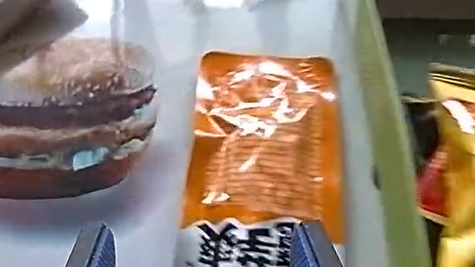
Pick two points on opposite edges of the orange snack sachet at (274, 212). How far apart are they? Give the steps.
Physical size ≈ 5.2 cm
Opposite edges: (183, 198), (342, 224)
Size in the image = sqrt((342 - 183)^2 + (224 - 198)^2) = 161 px
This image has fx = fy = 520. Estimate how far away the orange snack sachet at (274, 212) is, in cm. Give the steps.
Depth = focal length * physical size / size in the image = 520 * 5.2 / 161 = 16.8 cm
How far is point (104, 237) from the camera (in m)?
0.112
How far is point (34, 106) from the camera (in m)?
0.205
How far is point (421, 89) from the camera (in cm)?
18.9
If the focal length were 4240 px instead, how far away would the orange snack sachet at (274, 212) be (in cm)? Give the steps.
Depth = focal length * physical size / size in the image = 4240 * 5.2 / 161 = 136.9 cm
